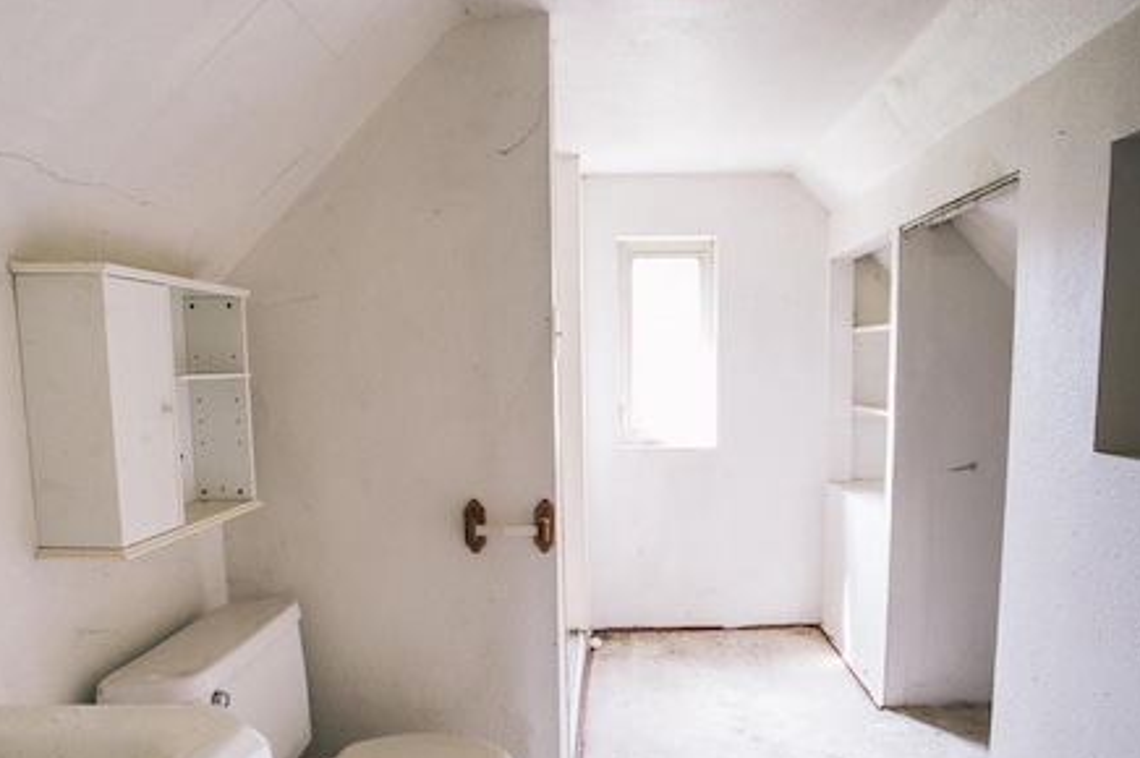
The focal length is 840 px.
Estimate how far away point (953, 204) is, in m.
2.303
